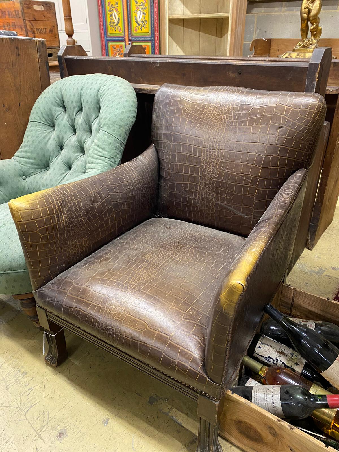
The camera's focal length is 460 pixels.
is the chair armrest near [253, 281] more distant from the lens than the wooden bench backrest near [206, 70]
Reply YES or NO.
NO

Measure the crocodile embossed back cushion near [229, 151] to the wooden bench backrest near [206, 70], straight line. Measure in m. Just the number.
0.49

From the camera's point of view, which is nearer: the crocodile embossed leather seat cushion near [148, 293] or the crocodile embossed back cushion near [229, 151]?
crocodile embossed leather seat cushion

